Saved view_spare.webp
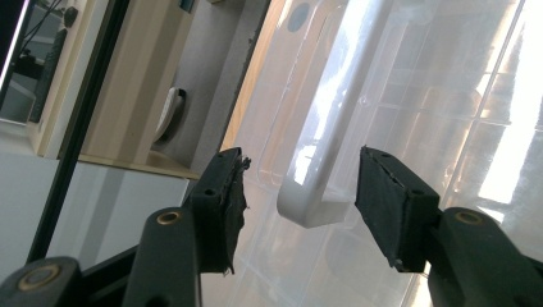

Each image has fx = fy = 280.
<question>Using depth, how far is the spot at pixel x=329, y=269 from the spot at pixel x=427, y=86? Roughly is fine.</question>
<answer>Approximately 223 millimeters.</answer>
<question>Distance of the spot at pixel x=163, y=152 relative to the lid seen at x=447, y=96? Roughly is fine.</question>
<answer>Approximately 1923 millimeters.</answer>
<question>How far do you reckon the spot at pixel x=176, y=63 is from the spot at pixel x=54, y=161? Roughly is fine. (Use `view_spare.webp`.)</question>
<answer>Approximately 674 millimeters.</answer>
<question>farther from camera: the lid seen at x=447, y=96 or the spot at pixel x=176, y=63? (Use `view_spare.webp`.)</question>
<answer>The spot at pixel x=176, y=63.</answer>
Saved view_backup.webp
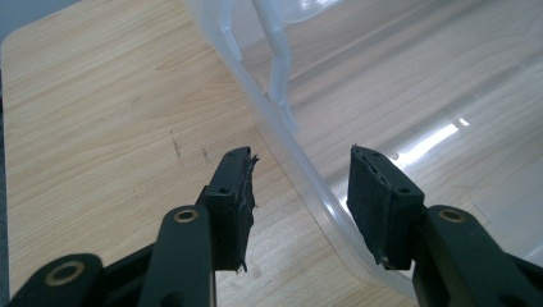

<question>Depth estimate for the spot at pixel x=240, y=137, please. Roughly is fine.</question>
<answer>Approximately 231 millimeters.</answer>
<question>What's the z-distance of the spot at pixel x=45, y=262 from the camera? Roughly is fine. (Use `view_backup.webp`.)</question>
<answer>Approximately 207 millimeters.</answer>
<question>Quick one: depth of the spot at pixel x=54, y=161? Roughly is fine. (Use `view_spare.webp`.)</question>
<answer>Approximately 1101 millimeters.</answer>
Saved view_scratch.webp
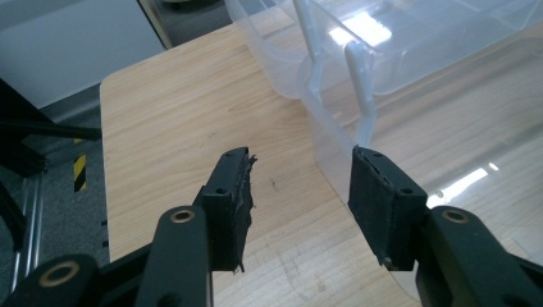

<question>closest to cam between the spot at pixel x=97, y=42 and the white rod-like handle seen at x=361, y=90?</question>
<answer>The white rod-like handle seen at x=361, y=90.</answer>
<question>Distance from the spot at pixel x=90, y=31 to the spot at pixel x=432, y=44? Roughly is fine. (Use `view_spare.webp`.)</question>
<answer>Approximately 1246 millimeters.</answer>
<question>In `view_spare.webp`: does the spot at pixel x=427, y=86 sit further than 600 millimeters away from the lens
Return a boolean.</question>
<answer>False</answer>
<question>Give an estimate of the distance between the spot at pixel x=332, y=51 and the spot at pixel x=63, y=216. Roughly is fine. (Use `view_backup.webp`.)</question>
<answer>Approximately 270 millimeters.</answer>
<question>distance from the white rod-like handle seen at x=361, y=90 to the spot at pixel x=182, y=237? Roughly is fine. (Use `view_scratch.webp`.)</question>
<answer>Approximately 122 millimeters.</answer>
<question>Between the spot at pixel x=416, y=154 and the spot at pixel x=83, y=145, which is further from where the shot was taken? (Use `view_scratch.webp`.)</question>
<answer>The spot at pixel x=83, y=145.</answer>
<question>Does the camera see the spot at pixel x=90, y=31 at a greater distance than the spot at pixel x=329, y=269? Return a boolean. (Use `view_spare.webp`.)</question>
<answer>True</answer>
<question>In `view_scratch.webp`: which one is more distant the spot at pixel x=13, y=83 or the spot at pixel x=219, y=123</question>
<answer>The spot at pixel x=13, y=83.</answer>
